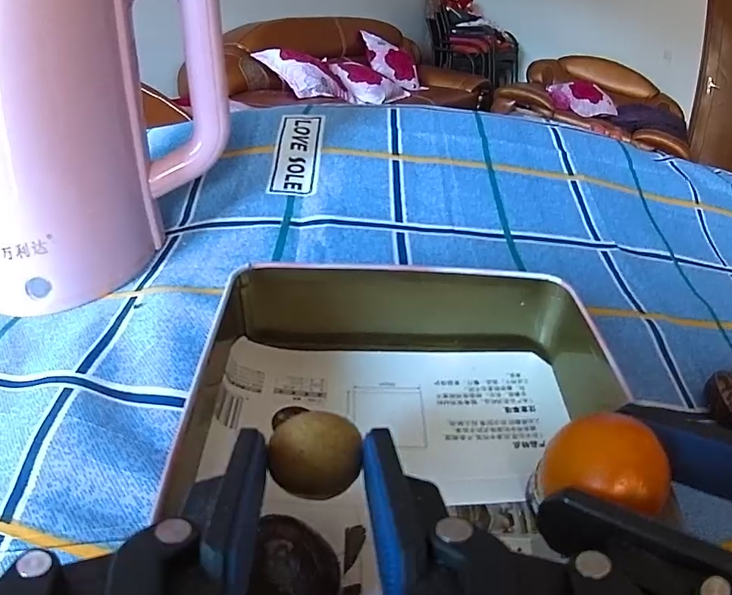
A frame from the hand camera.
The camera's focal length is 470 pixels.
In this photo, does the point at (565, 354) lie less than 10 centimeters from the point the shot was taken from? No
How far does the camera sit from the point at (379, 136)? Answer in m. 0.369 meters
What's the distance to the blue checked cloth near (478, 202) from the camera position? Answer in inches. 13.3 inches
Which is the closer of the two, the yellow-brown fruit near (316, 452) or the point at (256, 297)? The yellow-brown fruit near (316, 452)
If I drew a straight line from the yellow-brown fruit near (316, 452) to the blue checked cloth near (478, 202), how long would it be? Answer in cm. 26.8 centimeters
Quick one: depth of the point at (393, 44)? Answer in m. 3.017 meters
